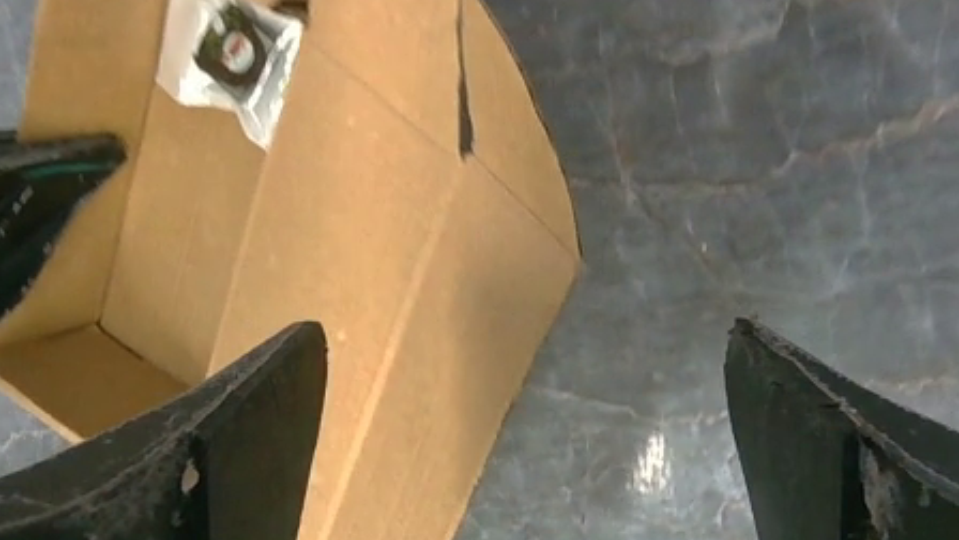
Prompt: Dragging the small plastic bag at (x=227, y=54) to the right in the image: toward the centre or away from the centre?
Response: Toward the centre.

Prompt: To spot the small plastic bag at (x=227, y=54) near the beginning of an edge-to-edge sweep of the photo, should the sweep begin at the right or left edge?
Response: Left.

